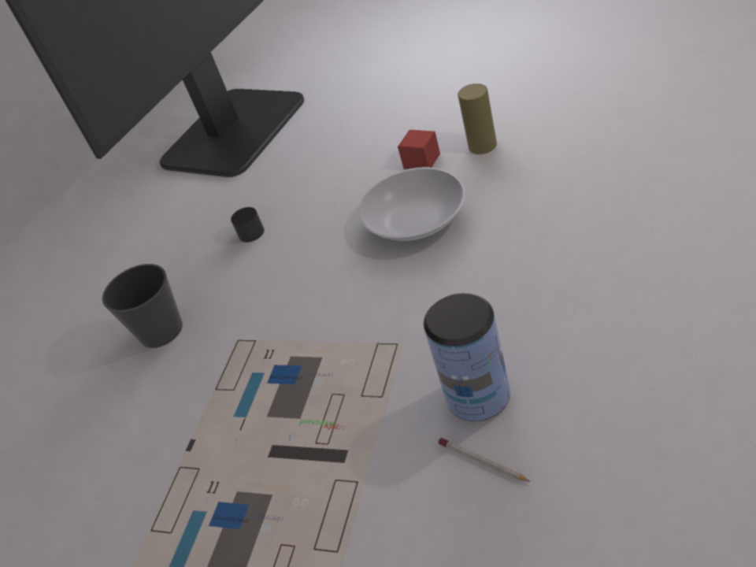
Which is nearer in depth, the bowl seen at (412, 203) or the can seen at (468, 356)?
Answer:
the can
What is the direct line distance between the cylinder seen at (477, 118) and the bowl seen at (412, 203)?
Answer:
14.3 cm
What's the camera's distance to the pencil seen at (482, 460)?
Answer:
78.4 cm
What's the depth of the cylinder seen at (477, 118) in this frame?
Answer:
110.0 cm
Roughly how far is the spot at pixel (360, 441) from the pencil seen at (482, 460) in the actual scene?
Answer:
13.0 cm
